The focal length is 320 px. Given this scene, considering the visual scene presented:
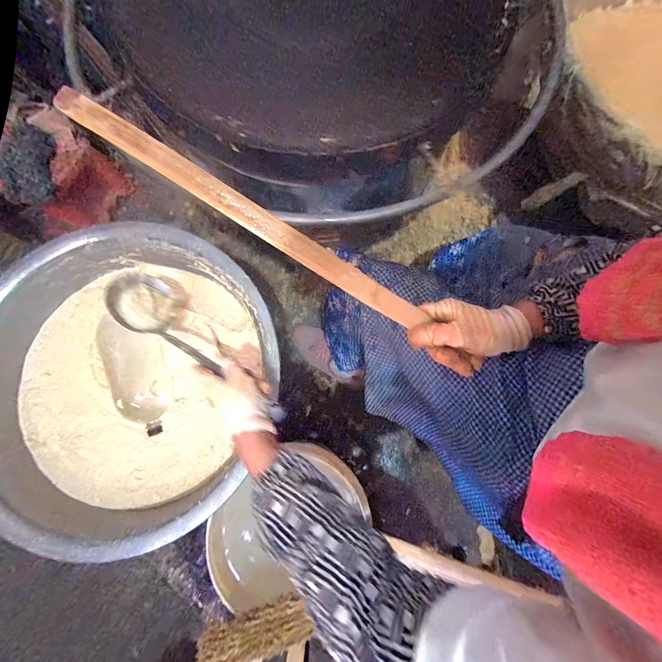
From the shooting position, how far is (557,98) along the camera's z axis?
2.069ft

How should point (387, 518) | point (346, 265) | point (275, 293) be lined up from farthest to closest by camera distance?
point (275, 293)
point (387, 518)
point (346, 265)

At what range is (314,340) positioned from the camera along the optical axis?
90.4 centimetres

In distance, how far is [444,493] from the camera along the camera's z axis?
2.797 feet

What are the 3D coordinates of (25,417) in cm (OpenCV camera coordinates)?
(-57.4, 16.2, 59.6)

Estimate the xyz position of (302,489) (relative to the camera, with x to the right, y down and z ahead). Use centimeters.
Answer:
(-2.9, 16.0, 32.0)

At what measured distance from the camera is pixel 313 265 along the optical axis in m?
0.350

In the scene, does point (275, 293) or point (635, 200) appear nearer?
point (635, 200)

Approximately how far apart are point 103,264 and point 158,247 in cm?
13.6

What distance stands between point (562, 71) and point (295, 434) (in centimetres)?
97.4

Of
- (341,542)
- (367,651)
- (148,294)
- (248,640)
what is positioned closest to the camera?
(367,651)

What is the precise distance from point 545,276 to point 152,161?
0.584 metres

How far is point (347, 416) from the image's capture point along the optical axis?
0.914 meters

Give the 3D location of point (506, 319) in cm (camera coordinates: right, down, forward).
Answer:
(20.4, -1.4, 36.8)

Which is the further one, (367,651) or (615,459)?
(367,651)

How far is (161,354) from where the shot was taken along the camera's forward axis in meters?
0.609

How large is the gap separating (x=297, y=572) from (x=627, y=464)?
0.833 ft

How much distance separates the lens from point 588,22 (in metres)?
0.795

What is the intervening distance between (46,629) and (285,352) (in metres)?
1.253

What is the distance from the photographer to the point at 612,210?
0.665 m

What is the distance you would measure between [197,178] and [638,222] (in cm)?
83.4

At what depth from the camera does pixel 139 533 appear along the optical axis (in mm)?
486

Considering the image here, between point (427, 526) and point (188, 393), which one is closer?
point (188, 393)
